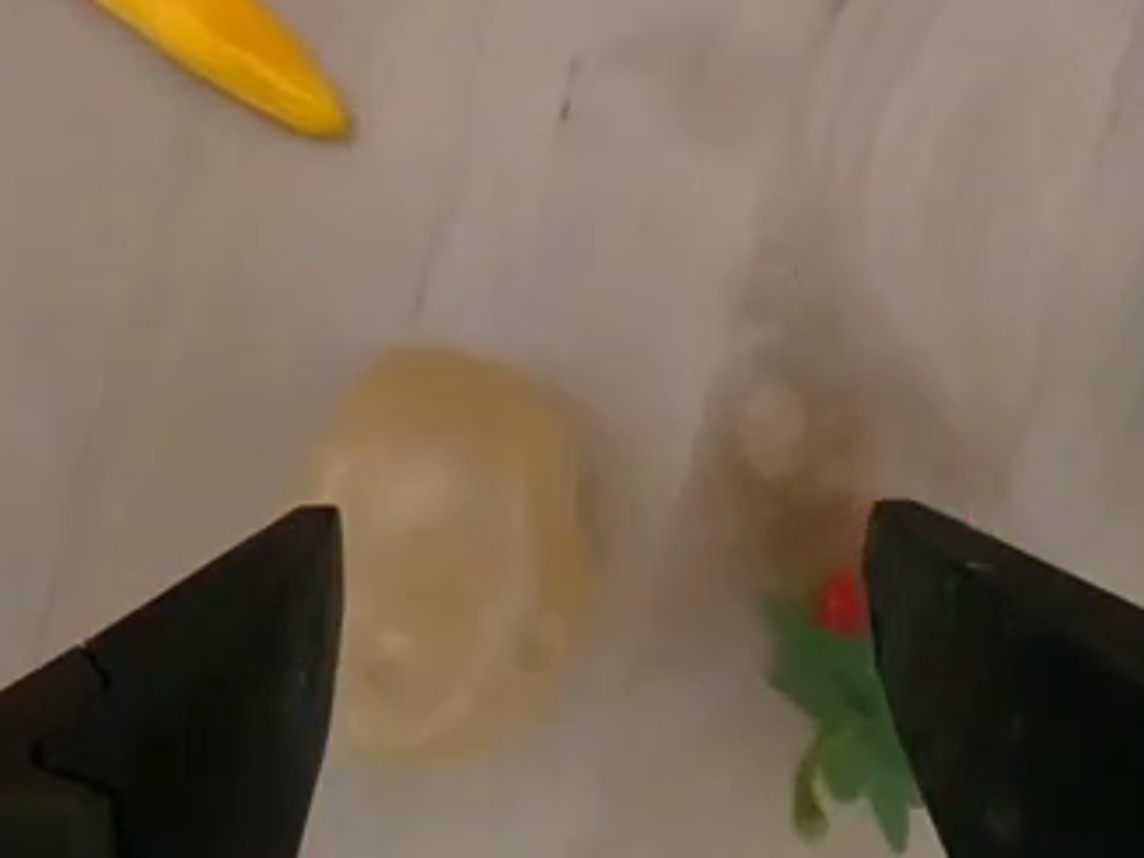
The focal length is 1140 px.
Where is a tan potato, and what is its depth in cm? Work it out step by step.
Pixel: (449, 446)
Opposite edges: (431, 348), (474, 749)
Size in the image = sqrt((474 - 431)**2 + (749 - 348)**2) = 403 px
Actual size ~ 5.7 cm
Distance = focal length * actual size / size in the image = 1140 * 5.7 / 403 = 16.1 cm
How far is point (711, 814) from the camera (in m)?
0.172
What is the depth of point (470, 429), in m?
0.155
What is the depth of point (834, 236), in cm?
17.4
